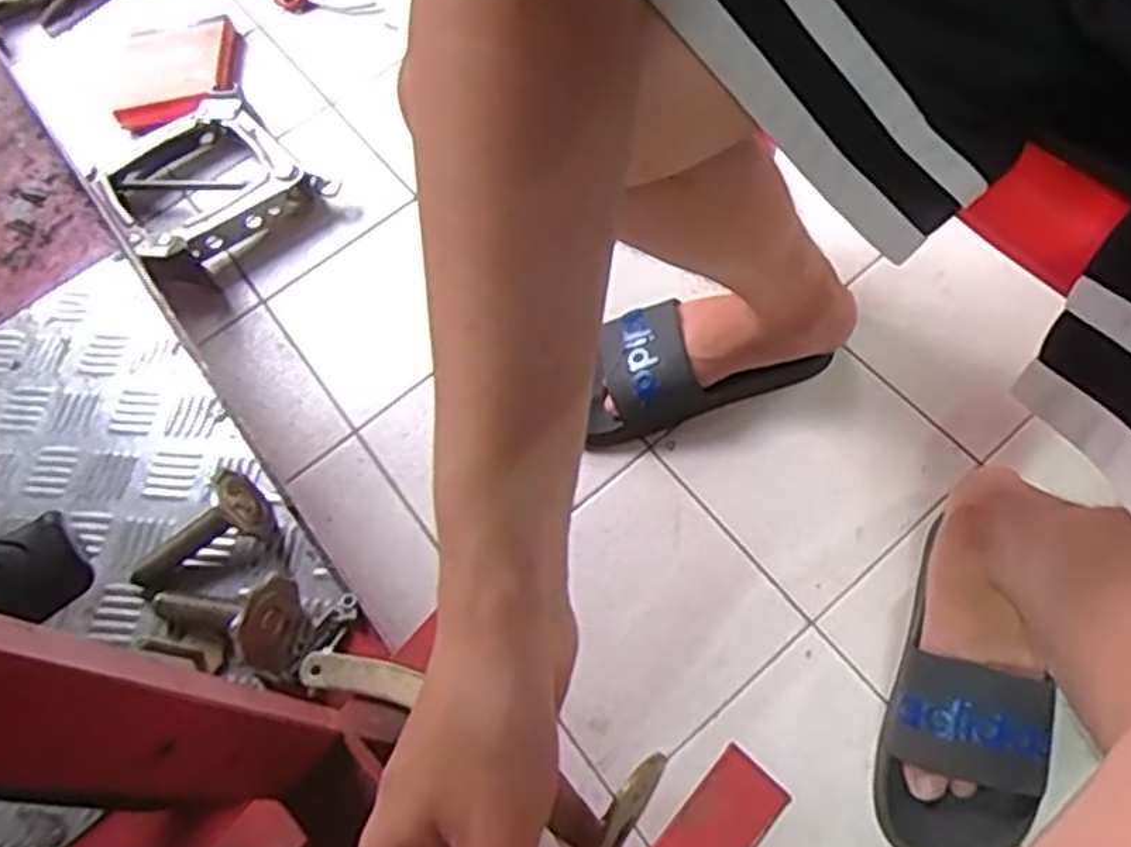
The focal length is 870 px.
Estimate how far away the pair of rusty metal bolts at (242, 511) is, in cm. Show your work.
Opposite edges: (220, 469), (220, 671)
True span ≈ 12.8 cm
Span in pixels = 671 - 469 = 202 px
Distance from the camera = focal length × true span / span in pixels = 870 × 12.8 / 202 = 55.1 cm
